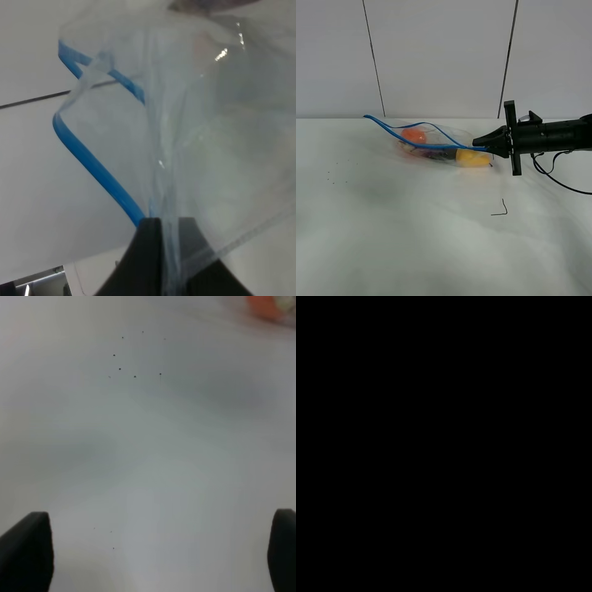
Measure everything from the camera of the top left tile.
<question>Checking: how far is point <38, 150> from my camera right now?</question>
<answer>17.1 inches</answer>
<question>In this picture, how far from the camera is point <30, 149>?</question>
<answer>17.1 inches</answer>
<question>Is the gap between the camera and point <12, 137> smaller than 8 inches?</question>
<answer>no</answer>
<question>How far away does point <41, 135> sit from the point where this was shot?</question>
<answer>17.0 inches</answer>
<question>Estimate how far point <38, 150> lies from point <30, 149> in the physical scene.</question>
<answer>0.4 inches</answer>
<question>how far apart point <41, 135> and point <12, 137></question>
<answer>1.3 inches</answer>
